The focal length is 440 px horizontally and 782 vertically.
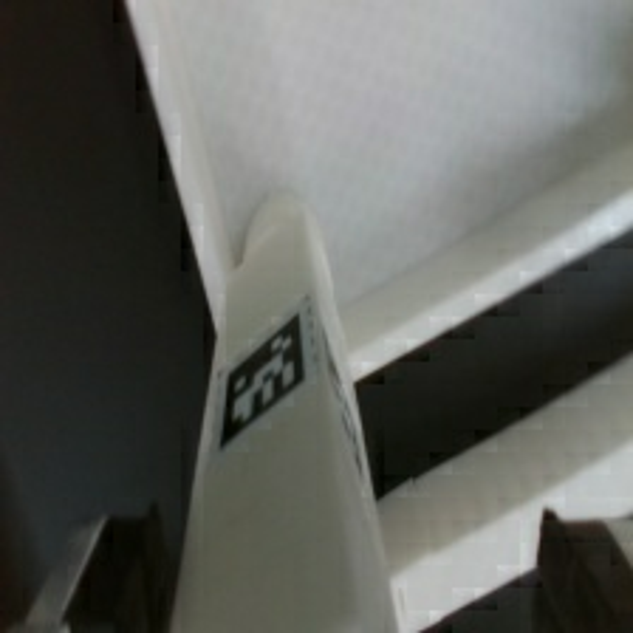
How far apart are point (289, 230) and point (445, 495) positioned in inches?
4.17

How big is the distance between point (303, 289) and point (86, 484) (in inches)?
5.37

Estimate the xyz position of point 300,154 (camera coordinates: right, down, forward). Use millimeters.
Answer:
(-8, -35, 174)

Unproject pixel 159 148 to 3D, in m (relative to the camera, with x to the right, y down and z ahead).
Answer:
(-0.061, -0.035, 0.170)

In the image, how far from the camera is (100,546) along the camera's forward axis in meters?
0.08

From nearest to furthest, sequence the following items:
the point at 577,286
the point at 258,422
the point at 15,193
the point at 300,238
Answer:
1. the point at 258,422
2. the point at 300,238
3. the point at 15,193
4. the point at 577,286

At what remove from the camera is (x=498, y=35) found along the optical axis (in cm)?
17.0

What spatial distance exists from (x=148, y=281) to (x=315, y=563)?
0.14m

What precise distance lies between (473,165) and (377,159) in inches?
1.55

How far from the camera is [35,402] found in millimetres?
188

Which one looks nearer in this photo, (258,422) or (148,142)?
(258,422)

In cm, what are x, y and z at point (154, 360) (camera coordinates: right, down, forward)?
(-7.0, 1.2, 18.9)

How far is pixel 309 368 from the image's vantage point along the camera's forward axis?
9.5 centimetres

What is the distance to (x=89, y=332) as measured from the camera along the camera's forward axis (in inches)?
7.23

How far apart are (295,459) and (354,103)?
0.361ft

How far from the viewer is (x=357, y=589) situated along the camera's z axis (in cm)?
6.1

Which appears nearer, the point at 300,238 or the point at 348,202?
the point at 300,238

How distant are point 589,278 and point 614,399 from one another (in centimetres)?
3.1

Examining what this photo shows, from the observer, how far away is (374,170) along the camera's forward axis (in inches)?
6.99

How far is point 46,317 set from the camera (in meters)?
0.18

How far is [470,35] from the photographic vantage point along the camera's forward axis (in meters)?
0.17

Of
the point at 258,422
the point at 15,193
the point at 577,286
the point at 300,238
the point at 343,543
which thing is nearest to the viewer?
the point at 343,543
